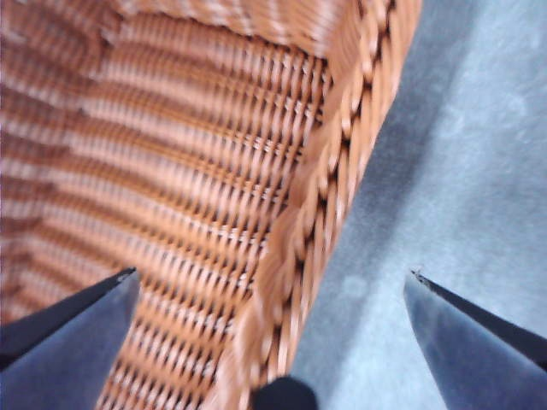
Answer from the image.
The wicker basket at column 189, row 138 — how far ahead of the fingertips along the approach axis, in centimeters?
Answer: 8.8
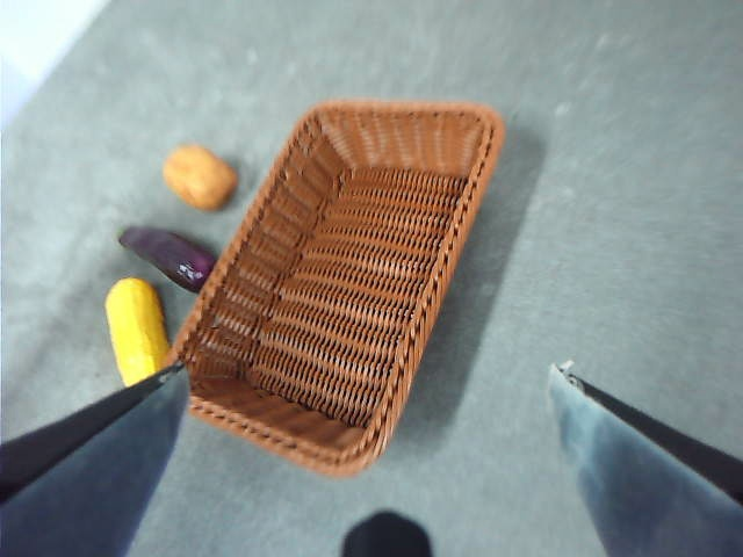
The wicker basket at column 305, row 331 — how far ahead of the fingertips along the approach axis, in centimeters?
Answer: 26.7
